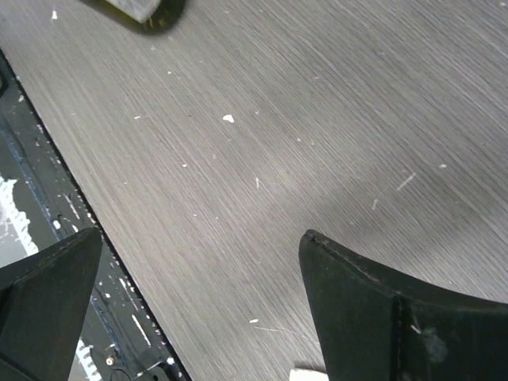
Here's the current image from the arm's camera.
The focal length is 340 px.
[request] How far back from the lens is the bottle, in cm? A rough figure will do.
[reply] 35 centimeters
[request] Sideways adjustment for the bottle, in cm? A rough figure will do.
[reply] Left 5 centimeters
